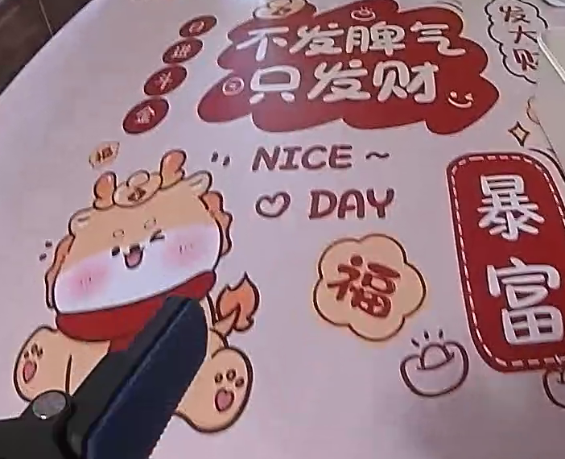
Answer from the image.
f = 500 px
Point <72, 215> or point <140, 305>, which one's closer?
Pretty sure it's point <140, 305>.
Who's closer to the camera, point <432, 448> or point <345, 150>?
Going with point <432, 448>.
Tell me how far into the scene point <406, 79> sits, measured from the camera. Answer in centimetres. No need to be exact.
I'd estimate 51 cm.
Need depth of point <256, 398> from the camera. Answer in centimetres. No need to be exact.
It's 32 cm away.
